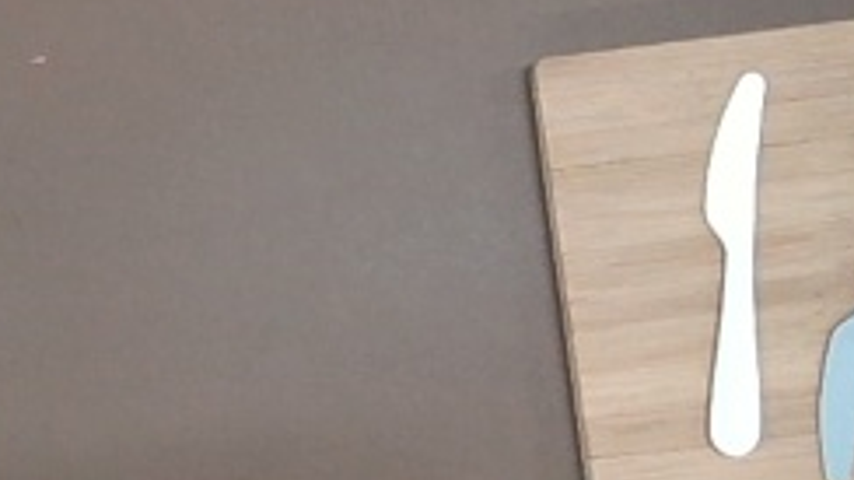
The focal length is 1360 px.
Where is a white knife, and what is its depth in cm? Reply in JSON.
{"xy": [733, 394], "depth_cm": 60.7}
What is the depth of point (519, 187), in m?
0.631
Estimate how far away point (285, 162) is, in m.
0.634
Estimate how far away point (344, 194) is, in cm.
63.2
